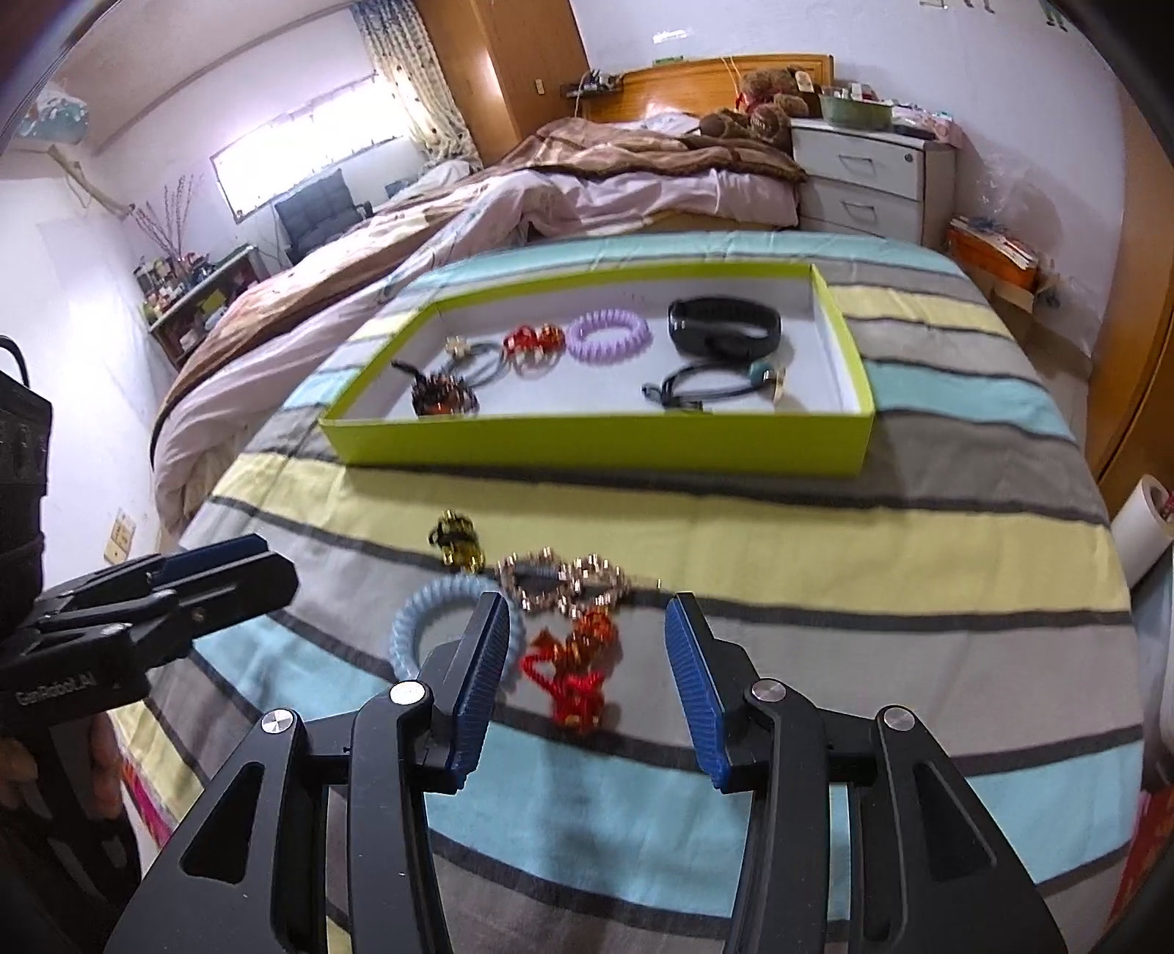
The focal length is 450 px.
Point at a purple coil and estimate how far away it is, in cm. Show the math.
Position in the image: (610, 335)
Edges: (566, 340), (653, 333)
Size in the image = sqrt((653 - 566)^2 + (340 - 333)^2) = 87 px
True size: about 5.3 cm
Distance from the camera = focal length * true size / size in the image = 450 * 5.3 / 87 = 27.4 cm
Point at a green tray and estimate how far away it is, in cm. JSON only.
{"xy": [588, 441], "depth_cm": 18.4}
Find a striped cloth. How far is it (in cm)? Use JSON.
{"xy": [808, 514], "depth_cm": 15.8}
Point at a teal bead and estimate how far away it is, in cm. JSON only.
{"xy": [762, 372], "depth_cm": 19.7}
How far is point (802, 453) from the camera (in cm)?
15.9
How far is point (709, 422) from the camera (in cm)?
15.9
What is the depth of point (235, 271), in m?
1.748
